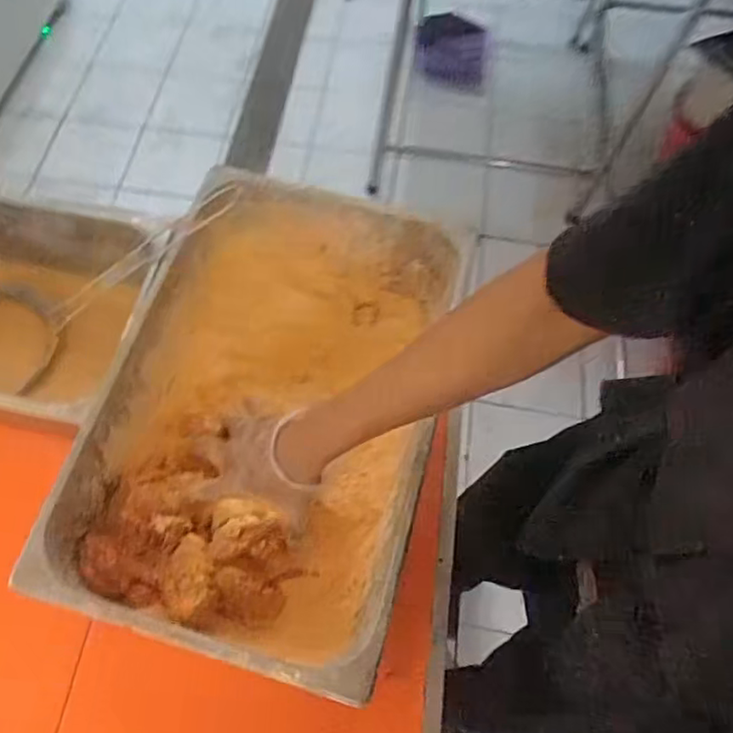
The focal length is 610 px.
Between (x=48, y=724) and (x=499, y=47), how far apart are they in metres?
2.68

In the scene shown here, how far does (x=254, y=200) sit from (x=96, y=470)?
1.194ft

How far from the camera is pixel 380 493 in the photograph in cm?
66.5

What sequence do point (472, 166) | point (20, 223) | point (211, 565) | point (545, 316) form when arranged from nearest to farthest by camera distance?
point (545, 316), point (211, 565), point (20, 223), point (472, 166)

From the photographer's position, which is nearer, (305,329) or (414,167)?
(305,329)

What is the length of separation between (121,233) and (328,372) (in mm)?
301

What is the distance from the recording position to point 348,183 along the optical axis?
2.15m

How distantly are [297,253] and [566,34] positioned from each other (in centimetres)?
224.0

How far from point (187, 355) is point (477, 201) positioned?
1496 millimetres

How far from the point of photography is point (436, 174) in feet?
6.56

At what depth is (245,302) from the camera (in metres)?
0.78

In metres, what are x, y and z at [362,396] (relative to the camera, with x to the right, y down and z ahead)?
(-0.007, 0.027, 0.517)

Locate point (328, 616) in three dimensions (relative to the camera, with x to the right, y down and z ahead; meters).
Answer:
(-0.041, 0.257, 0.603)

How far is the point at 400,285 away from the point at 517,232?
4.546 feet

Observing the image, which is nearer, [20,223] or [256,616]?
[256,616]

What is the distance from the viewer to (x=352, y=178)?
7.080 ft

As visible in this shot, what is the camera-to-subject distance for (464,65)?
261.0 centimetres

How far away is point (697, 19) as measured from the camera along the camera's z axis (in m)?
1.94

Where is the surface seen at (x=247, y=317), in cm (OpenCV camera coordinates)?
(-15.7, -6.1, 78.0)

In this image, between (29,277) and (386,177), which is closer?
(29,277)

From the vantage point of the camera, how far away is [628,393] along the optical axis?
0.61 metres

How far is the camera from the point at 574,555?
0.53m

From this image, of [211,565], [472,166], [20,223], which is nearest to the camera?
[211,565]
